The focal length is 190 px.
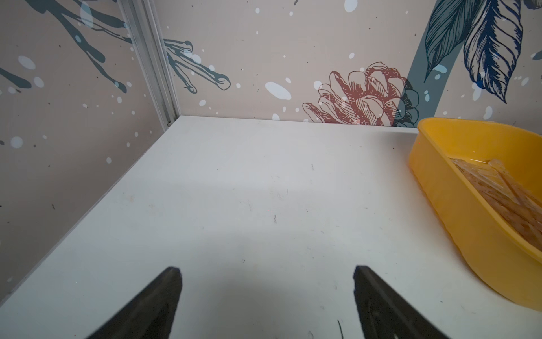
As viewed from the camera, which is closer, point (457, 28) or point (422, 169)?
point (422, 169)

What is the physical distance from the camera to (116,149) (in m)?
0.337

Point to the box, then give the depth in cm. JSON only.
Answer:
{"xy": [469, 211], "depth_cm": 19.0}

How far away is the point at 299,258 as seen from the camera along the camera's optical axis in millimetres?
206

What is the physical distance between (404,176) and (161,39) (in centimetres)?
52.4

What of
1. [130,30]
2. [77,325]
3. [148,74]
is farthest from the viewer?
[148,74]

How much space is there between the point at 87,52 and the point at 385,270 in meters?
0.480

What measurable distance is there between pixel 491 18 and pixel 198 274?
0.628 metres

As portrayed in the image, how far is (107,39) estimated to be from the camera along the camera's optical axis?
12.40 inches

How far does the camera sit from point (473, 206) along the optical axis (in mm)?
185

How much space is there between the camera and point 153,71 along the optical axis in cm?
41.3

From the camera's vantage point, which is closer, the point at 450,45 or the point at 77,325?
the point at 77,325

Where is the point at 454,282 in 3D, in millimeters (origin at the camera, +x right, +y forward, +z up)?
(184, 187, -108)

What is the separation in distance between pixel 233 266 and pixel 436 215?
0.860 ft

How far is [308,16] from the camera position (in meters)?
0.366

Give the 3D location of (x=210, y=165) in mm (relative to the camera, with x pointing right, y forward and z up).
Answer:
(-98, 325, 1)

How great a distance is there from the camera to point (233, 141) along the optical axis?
0.375 m

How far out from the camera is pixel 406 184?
0.288m
